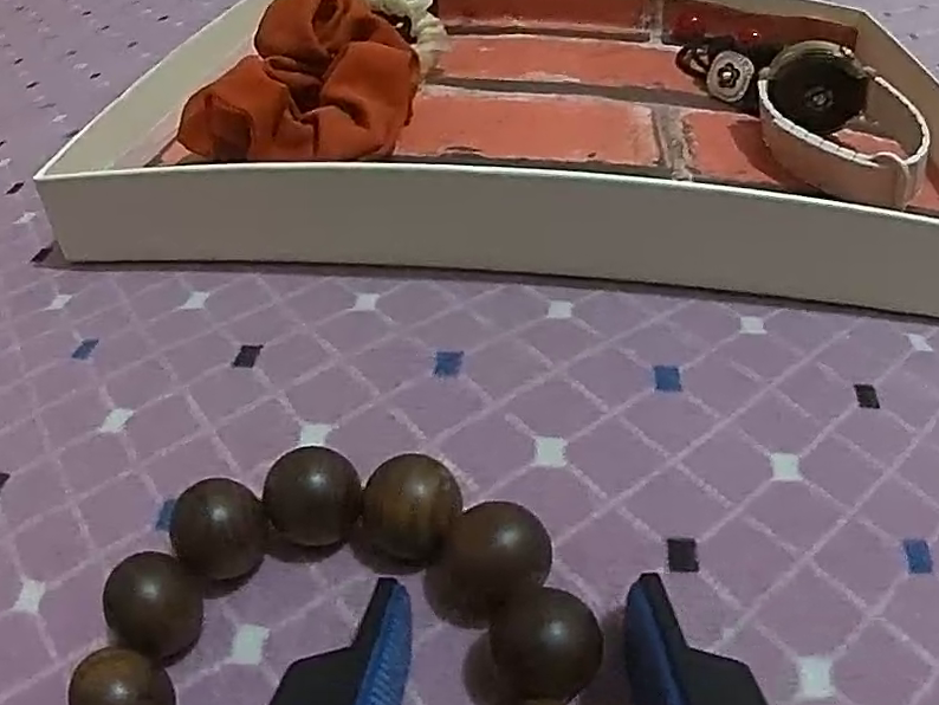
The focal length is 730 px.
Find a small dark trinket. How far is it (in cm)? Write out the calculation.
Location: (310, 490)
Edge pixels: (311, 446), (311, 548)
Size in pixels = 548 - 446 = 102 px
True size ≈ 1.9 cm
Depth = focal length × true size / size in pixels = 730 × 1.9 / 102 = 13.6 cm
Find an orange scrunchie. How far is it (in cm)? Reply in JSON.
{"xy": [330, 78], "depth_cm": 23.1}
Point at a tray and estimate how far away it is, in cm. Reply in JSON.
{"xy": [559, 142], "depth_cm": 25.8}
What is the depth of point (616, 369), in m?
0.177
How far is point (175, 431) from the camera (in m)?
0.162
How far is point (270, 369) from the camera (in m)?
0.177
